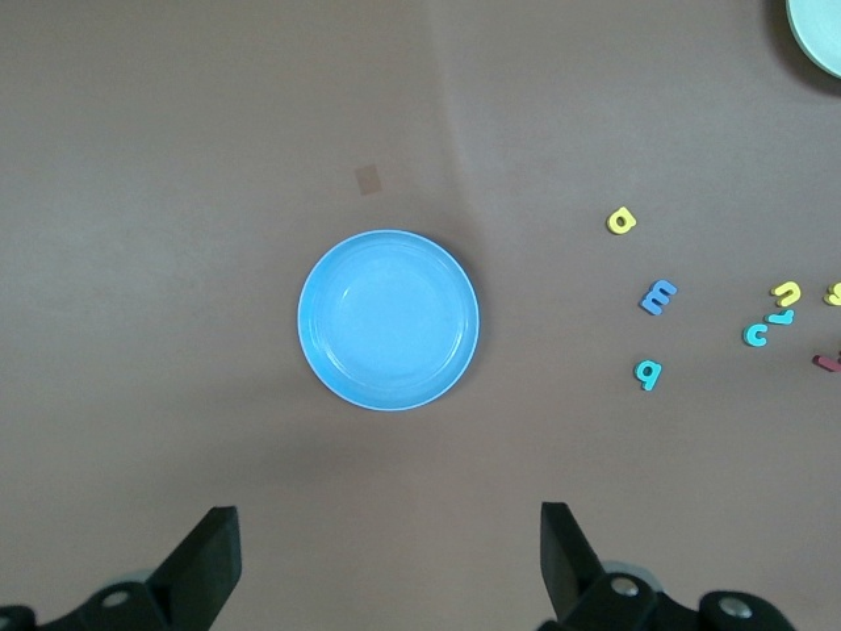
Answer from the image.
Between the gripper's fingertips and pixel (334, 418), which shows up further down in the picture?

the gripper's fingertips

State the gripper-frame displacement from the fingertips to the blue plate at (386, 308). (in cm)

left: 3.3 cm, up: 4.1 cm, forward: 41.2 cm

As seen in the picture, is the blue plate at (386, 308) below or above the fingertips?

above

